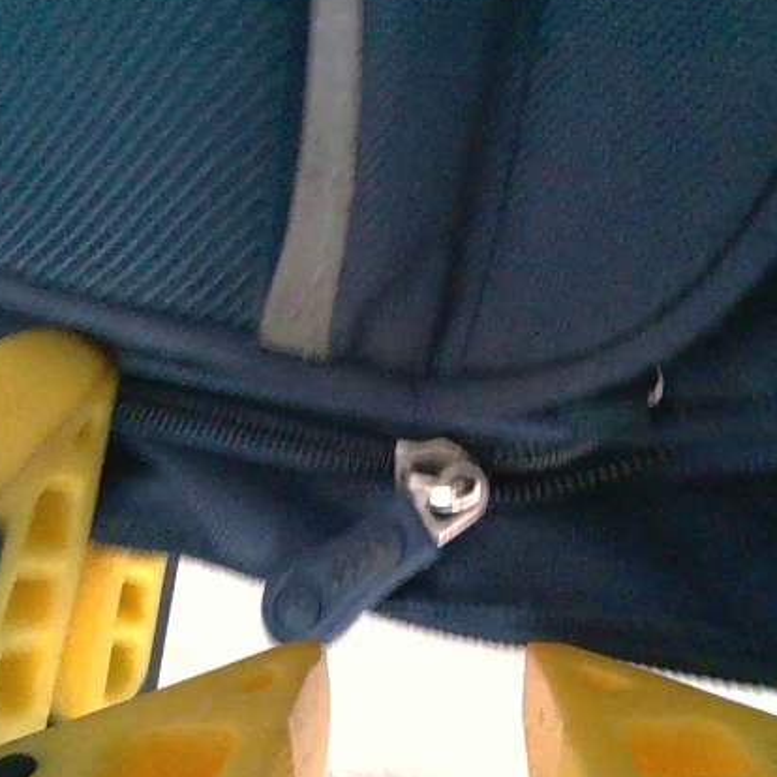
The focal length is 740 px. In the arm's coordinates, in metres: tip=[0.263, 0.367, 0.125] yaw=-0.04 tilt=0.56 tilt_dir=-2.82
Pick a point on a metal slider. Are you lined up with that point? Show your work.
Metal slider: pixel (440, 483)
Where the gripper would land: (507, 555)
Gap right in the image ~ -0.011 m
Gap up in the image ~ 0.010 m
Image right, in the arm's axes = (cos(yaw), sin(yaw)) = (cos(-0.04), sin(-0.04)) = (0.999, -0.040)
Image up, in the arm's axes = (-sin(yaw), cos(yaw)) = (0.040, 0.999)
Move = gap right * image right + gap up * image up = -0.011 * (0.999, -0.040) + 0.010 * (0.040, 0.999) = (-0.011, 0.010) m
Target = tip + move = (0.263, 0.367) + (-0.011, 0.010) = (0.252, 0.377) m
Distance to move = sqrt((-0.011)**2 + 0.010**2) = 0.015 m
Lined up (within 0.02 m)? 0.015 < 0.02, so yes
